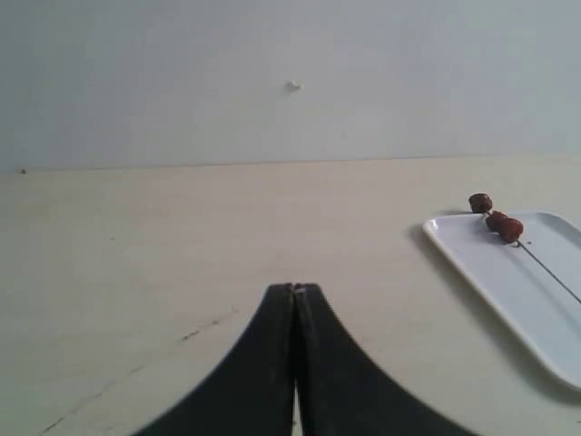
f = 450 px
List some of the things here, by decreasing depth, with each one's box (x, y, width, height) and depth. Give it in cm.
- red skewer: [469, 193, 112, 111], 58.4 cm
- white tray: [423, 211, 158, 179], 42.4 cm

